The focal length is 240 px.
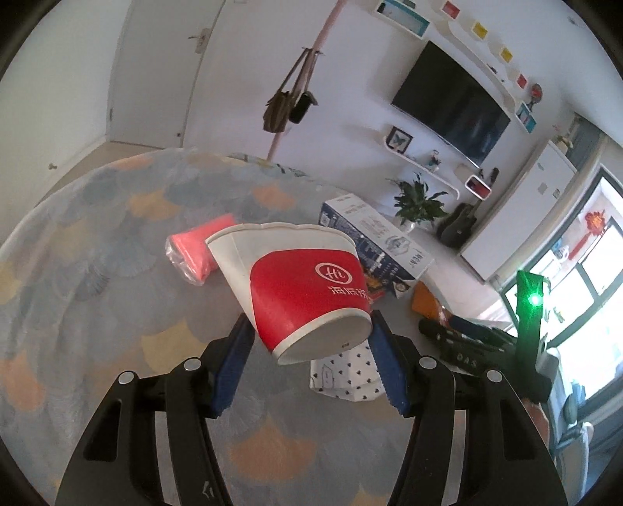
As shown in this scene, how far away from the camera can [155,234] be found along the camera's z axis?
185mm

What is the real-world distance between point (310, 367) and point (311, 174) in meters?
1.805

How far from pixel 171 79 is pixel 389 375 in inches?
77.27

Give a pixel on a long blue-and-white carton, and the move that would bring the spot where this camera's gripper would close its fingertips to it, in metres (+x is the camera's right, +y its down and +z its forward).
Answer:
(373,241), offset (0.063, -0.052, 0.110)

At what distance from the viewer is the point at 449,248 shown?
7.611ft

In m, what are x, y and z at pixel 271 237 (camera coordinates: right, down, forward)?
(-0.019, -0.009, 0.110)

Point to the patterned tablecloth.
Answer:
(97, 303)

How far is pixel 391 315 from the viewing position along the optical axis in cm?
25.4

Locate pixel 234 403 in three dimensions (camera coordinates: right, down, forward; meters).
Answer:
(-0.052, 0.097, 0.132)

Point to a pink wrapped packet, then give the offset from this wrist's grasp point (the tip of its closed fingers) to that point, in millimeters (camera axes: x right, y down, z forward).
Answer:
(187, 249), offset (-100, -42, 42)

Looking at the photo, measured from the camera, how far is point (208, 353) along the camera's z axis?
79mm

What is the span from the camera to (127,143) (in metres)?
1.395

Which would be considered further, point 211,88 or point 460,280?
point 460,280

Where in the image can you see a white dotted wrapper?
(346, 373)

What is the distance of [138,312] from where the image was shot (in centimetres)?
13.9

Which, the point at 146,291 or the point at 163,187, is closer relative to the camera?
the point at 146,291

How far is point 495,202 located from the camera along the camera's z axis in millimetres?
2033

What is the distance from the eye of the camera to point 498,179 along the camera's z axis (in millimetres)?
1843

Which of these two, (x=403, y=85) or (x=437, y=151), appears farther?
(x=437, y=151)

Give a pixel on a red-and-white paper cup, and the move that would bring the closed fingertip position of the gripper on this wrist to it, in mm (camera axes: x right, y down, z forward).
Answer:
(300, 292), offset (-5, -21, -38)

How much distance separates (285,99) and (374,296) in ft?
4.184

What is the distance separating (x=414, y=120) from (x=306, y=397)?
6.291 ft
